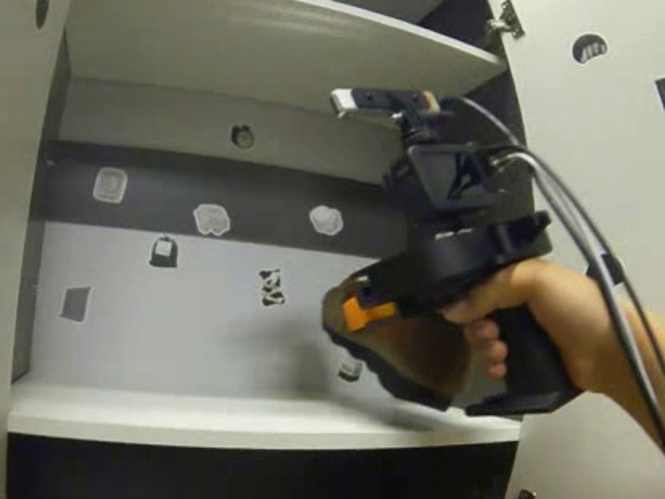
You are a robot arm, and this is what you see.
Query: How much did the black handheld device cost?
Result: The photo doesn't show what the device cost, so I can't tell.
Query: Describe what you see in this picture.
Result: A hand holds a black gripper device with orange tips gripping a brown shoe-like item in front of an open white cabinet decorated with stickers.
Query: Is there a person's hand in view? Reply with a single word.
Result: Yes
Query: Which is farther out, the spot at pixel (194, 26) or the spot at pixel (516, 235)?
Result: the spot at pixel (194, 26)
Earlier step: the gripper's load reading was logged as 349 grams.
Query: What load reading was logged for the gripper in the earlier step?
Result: 349 grams
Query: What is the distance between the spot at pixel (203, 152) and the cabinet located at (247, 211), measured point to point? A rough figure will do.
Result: 10 cm
